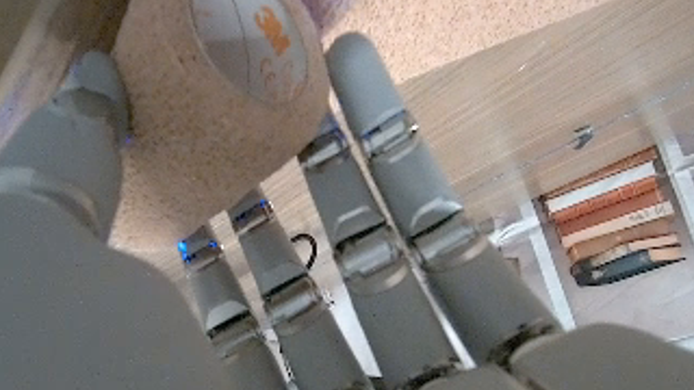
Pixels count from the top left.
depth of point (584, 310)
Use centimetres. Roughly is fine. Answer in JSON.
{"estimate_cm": 74}
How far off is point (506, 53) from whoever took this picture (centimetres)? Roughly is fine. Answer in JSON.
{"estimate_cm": 25}
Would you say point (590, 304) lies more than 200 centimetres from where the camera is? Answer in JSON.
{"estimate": false}
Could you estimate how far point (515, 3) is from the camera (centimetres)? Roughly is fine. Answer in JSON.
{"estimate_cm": 22}
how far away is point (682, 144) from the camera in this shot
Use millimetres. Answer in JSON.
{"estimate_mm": 694}
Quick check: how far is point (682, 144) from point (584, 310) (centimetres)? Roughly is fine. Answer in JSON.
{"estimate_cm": 22}
